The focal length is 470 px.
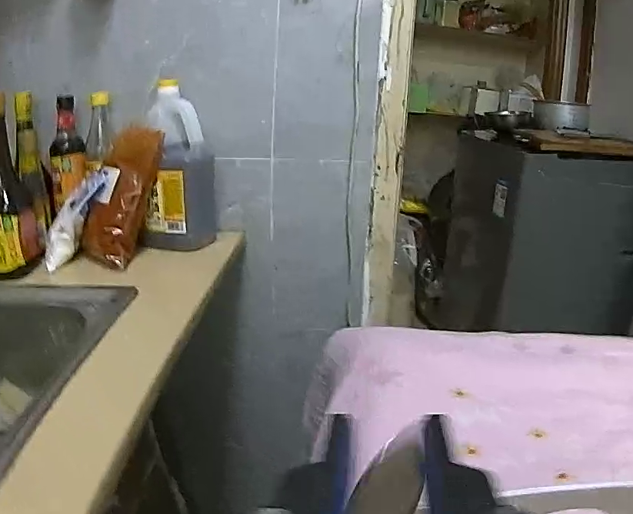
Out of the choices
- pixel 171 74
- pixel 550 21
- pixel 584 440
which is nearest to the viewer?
pixel 584 440

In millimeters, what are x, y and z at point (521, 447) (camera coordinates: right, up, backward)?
(151, -142, -310)

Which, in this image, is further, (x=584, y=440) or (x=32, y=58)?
(x=32, y=58)

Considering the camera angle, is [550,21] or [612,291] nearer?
[612,291]

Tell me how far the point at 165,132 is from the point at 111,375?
37.1 centimetres

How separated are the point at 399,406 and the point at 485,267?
1.019m

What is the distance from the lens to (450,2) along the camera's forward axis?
1733mm

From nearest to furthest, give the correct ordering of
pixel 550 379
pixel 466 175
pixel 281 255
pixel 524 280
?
pixel 550 379 < pixel 281 255 < pixel 524 280 < pixel 466 175

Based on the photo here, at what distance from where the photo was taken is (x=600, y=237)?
109.6cm

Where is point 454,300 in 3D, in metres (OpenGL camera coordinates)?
(0.464, -0.144, -1.551)

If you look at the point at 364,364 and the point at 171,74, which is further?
the point at 171,74

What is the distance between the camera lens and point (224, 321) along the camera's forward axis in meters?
0.824

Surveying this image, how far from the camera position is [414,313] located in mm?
1769

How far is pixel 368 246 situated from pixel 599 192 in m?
0.712

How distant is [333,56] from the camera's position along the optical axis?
66.8 centimetres

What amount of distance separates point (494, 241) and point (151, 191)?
90.8cm

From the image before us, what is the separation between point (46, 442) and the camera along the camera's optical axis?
0.306 meters

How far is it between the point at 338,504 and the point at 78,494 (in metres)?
0.267

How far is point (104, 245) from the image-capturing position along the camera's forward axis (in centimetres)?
62.0

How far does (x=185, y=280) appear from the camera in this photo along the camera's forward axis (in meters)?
0.589

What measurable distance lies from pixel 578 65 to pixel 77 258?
185.9 centimetres

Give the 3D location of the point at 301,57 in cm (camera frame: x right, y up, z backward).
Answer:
(-2.9, 30.0, -67.0)

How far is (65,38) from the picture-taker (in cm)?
66.1
